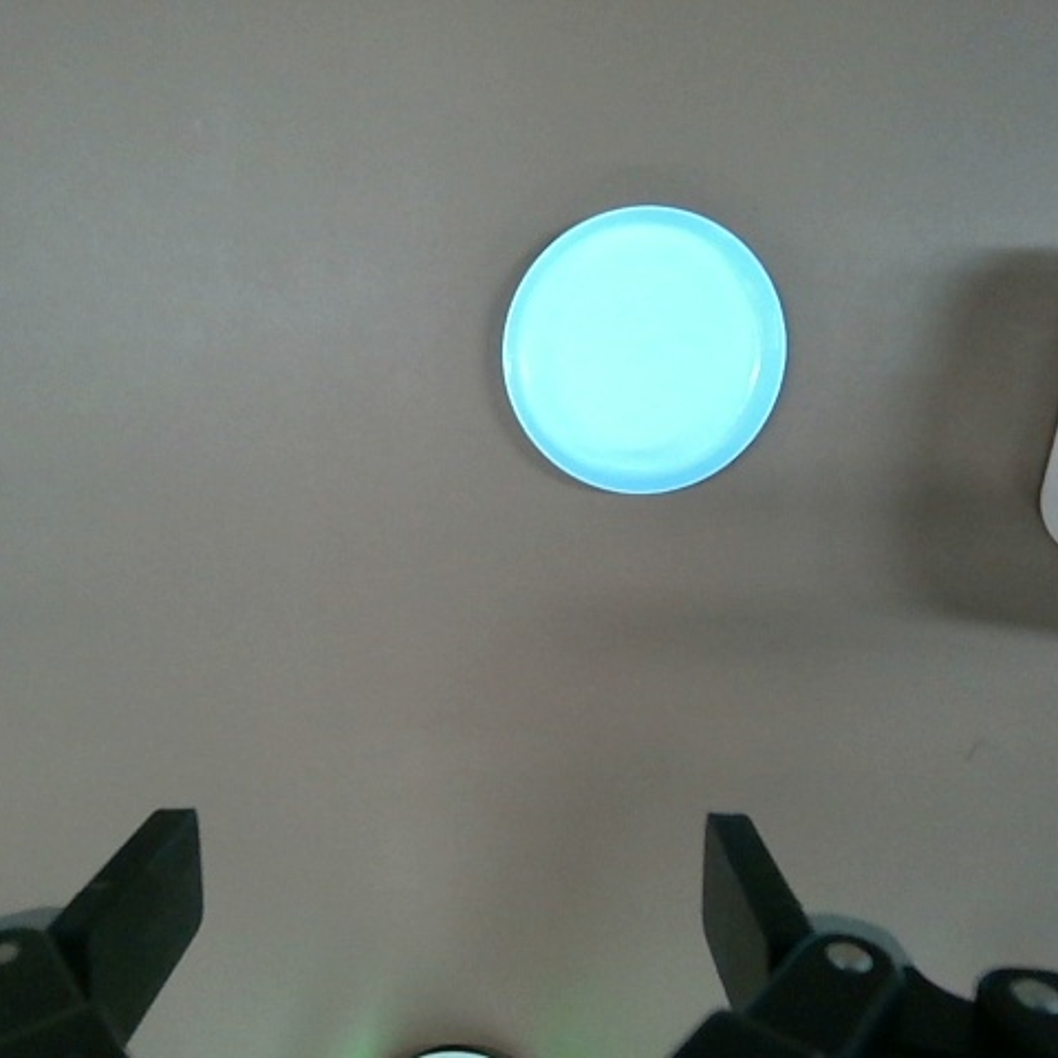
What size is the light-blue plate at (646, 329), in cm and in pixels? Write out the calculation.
Real size ≈ 18.5 cm
Edges: (644, 206), (644, 492)
Size in pixels = 492 − 206 = 286 px
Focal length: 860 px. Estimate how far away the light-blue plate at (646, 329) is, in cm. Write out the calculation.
Distance from the camera = focal length × real size / size in pixels = 860 × 18.5 / 286 = 55.6 cm
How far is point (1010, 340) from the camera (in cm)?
57.2
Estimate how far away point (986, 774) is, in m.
0.633
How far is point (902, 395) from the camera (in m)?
0.581
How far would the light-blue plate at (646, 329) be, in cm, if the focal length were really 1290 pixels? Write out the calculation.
Distance from the camera = focal length × real size / size in pixels = 1290 × 18.5 / 286 = 83.4 cm
